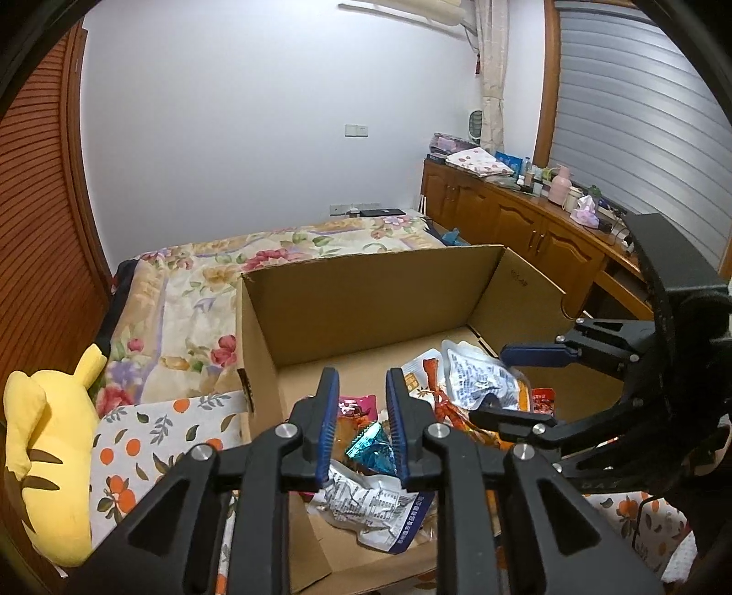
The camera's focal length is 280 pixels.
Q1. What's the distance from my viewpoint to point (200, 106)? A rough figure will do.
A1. 1267 mm

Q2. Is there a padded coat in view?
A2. no

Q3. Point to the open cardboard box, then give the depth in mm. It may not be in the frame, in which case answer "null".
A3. (366, 302), 296 mm

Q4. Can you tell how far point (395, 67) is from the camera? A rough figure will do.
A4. 1573 mm

